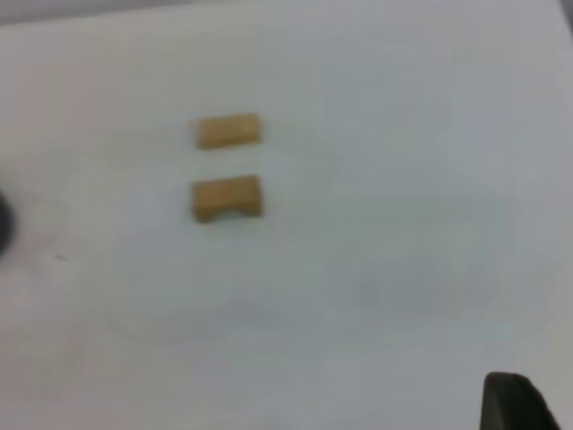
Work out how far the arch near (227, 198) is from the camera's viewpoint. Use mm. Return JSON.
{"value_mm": 471}
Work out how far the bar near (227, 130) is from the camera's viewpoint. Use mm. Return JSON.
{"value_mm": 522}
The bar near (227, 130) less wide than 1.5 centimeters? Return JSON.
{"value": false}
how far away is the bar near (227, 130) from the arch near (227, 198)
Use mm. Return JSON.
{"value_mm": 80}
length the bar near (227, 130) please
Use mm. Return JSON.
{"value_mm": 54}
